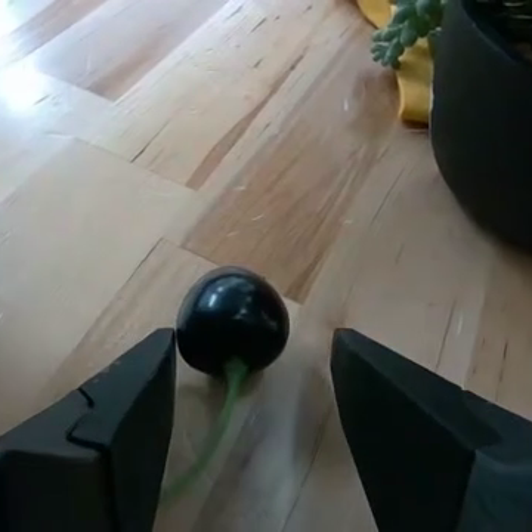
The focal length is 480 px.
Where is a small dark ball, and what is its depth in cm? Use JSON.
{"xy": [234, 312], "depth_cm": 10.6}
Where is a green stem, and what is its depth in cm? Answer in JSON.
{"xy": [237, 371], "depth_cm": 10.9}
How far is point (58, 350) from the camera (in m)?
0.12
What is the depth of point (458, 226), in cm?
14.9
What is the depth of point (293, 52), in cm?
19.9
